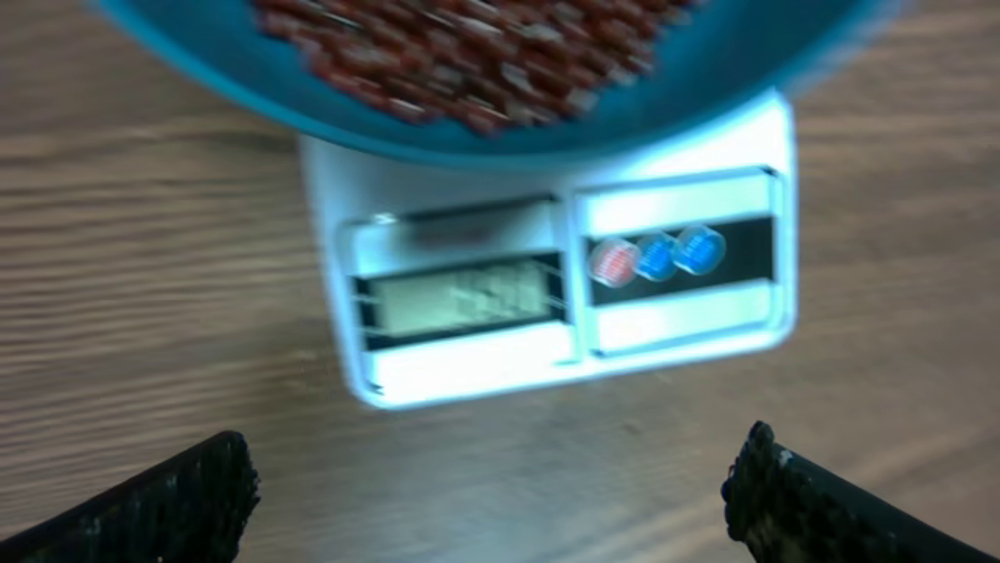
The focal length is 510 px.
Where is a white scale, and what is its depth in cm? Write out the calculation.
Location: (605, 268)
Endpoints: (325, 275), (796, 229)
Span in pixels = √((796 − 325)² + (275 − 229)²) = 473 px
Actual span ≈ 15.5 cm
Distance from the camera = focal length × actual span ÷ span in pixels = 510 × 15.5 ÷ 473 = 16.7 cm
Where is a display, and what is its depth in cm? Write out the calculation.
Location: (494, 294)
Endpoints: (375, 310), (547, 287)
Span in pixels = √((547 − 375)² + (310 − 287)²) = 174 px
Actual span ≈ 5.5 cm
Distance from the camera = focal length × actual span ÷ span in pixels = 510 × 5.5 ÷ 174 = 16.1 cm
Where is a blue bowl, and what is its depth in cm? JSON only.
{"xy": [752, 44], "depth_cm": 11.6}
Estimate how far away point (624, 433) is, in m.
0.189
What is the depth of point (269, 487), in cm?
17.6
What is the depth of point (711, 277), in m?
0.170
